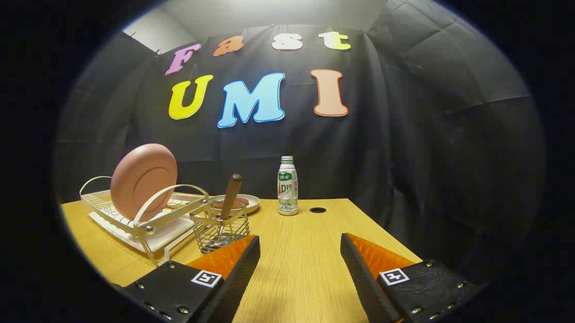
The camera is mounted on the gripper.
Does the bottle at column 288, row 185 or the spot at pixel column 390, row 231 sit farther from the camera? spot at pixel column 390, row 231
